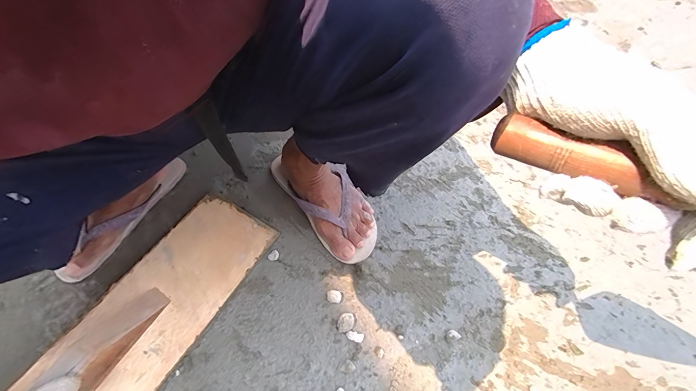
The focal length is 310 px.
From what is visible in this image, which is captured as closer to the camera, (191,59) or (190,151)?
(191,59)

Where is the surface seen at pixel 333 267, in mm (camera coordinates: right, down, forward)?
(-22, 113, 485)

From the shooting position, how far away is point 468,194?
55.6 centimetres

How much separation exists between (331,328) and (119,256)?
35.8cm

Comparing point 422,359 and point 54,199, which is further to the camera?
point 422,359

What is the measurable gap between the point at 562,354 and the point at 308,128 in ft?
1.464

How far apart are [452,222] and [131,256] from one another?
0.526 meters

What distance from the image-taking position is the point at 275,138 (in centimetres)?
63.4

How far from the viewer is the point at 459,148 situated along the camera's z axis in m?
0.616

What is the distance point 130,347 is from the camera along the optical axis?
409 mm

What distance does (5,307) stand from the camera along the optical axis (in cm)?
45.4

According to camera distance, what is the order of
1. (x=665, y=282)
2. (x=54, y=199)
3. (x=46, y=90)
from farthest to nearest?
(x=665, y=282) → (x=54, y=199) → (x=46, y=90)

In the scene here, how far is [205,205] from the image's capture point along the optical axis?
0.530 m

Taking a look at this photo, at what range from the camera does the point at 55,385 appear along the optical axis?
13.04 inches

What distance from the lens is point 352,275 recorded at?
477mm

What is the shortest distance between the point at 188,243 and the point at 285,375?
0.253 m

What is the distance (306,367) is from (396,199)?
11.72 inches

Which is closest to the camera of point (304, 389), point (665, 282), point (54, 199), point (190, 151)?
point (54, 199)

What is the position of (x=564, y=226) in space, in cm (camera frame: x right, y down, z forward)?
(36.2, 5.2, 51.6)

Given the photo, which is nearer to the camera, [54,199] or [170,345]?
[54,199]

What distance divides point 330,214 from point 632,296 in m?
0.459

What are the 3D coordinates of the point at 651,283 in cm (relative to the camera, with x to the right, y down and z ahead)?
(45.4, 13.1, 46.1)

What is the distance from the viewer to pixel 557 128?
0.197 m
